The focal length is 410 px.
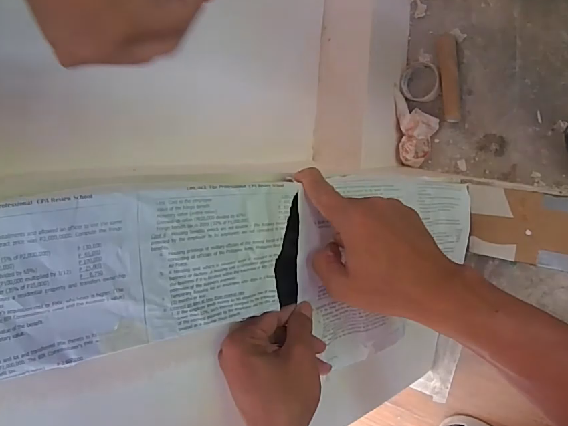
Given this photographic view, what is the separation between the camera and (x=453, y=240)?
1.735 ft

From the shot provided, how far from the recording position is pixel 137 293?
0.827 ft

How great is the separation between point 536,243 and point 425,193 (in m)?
0.174

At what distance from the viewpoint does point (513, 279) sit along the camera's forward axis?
1.790ft

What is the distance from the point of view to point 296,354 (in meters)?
0.296

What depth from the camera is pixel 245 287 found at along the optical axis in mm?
313

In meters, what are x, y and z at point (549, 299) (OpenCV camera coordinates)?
(0.390, 0.125, 0.508)

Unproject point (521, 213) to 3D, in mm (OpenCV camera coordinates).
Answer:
(316, -4, 487)

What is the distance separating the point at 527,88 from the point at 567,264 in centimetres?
33.4

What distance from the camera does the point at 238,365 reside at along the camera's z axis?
293 millimetres

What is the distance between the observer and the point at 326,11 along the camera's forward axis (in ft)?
2.535

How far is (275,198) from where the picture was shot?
0.324 meters

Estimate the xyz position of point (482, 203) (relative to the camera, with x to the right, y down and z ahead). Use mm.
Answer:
(278, -16, 531)

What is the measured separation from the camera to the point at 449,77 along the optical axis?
706mm
